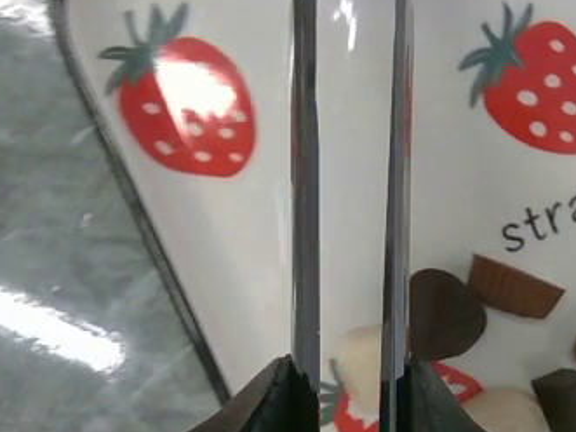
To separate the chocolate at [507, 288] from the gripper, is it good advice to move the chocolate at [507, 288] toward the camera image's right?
yes

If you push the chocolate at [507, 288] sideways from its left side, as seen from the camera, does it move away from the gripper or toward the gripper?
away from the gripper

